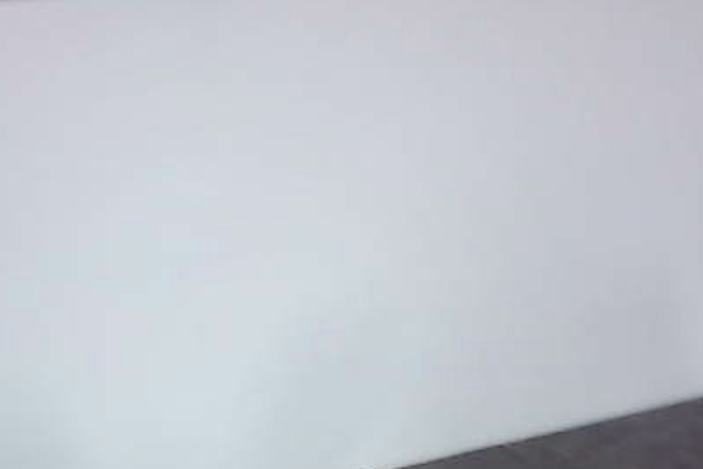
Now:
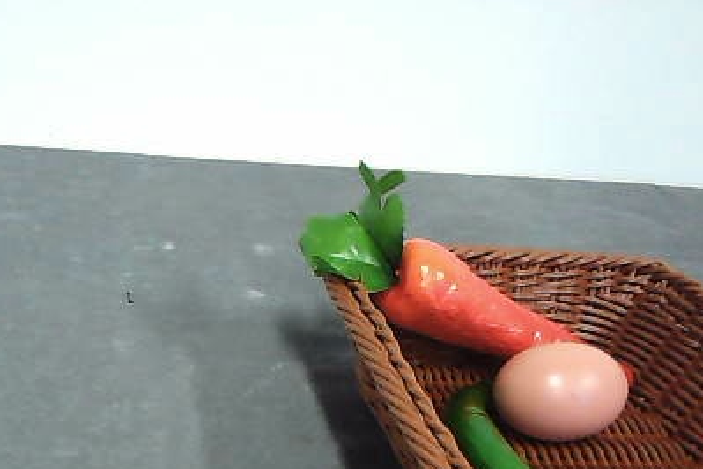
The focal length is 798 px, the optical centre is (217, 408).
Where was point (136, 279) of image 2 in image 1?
out of view
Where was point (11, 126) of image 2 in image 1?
out of view
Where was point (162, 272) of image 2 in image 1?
out of view
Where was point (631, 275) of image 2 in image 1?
out of view
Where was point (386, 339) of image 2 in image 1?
out of view
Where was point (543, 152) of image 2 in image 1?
[403, 447]
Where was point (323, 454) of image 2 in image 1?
out of view
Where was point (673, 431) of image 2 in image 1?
out of view
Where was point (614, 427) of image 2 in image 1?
out of view
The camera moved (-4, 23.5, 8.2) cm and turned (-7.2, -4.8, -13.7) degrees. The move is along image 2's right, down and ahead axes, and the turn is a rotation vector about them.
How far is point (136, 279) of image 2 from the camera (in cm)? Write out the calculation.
Same point in image 1: out of view, so can't triangulate
Depth by eye ~ 50.3 cm
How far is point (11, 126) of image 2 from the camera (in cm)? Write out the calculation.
Same point in image 1: out of view, so can't triangulate
Depth by eye ~ 70.1 cm
